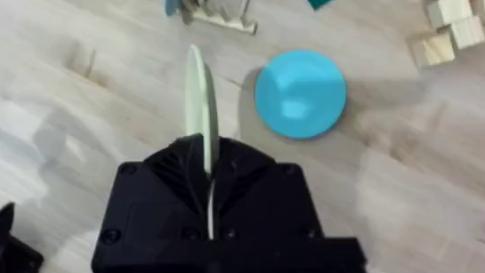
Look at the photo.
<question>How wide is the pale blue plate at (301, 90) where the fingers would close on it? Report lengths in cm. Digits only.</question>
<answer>11.4</answer>
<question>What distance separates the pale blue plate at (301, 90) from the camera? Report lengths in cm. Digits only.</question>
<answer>42.7</answer>
